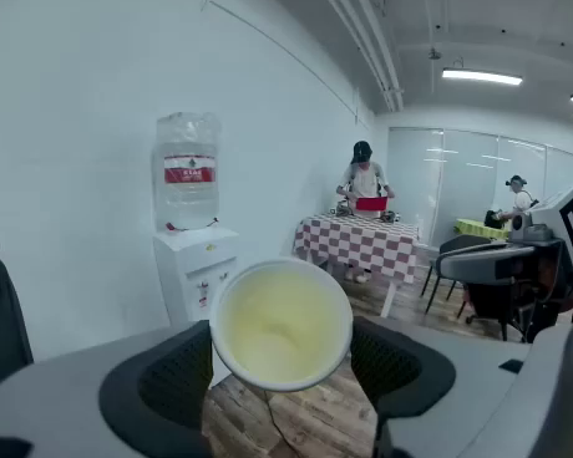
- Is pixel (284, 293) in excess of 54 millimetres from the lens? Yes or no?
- yes
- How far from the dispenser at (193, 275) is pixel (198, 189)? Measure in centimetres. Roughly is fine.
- The estimated distance from the dispenser at (193, 275) to pixel (198, 189) is 32 centimetres.
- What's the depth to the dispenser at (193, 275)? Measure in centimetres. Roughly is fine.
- The estimated depth of the dispenser at (193, 275) from the camera is 65 centimetres.
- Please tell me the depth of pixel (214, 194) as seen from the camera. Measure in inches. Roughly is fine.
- The depth of pixel (214, 194) is 28 inches.
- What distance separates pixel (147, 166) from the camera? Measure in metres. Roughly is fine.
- Pixel (147, 166) sits 0.66 metres from the camera.
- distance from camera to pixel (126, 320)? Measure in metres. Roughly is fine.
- The distance between the lens and pixel (126, 320) is 0.65 metres.
